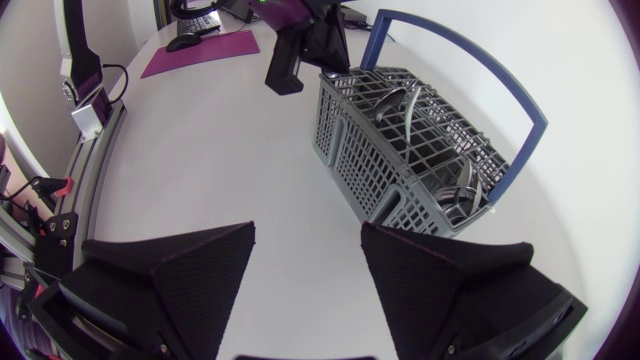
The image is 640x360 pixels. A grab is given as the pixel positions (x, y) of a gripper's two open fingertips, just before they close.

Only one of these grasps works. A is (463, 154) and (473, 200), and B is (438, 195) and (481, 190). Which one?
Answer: B

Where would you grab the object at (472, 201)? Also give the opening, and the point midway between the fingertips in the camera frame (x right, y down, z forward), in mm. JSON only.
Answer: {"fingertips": [[458, 167], [462, 217]], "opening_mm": 51, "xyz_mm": [117, 17, 150]}

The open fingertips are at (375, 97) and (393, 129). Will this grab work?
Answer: Yes

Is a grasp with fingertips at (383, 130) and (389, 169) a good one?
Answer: No

